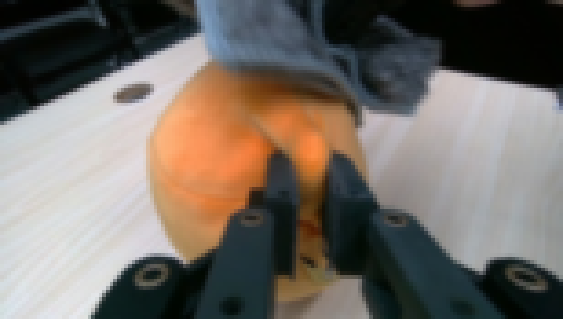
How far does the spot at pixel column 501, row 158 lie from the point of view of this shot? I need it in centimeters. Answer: around 25.7cm
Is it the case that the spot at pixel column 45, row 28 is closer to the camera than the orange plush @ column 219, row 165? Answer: no
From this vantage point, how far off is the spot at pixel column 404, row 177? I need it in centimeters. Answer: around 24.8cm
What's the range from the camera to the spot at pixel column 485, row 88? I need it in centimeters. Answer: around 34.3cm
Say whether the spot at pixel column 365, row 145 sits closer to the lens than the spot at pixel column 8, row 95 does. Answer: yes
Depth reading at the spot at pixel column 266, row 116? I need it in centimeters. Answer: around 11.4cm
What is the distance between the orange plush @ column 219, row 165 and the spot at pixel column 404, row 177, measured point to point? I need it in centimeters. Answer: around 18.5cm
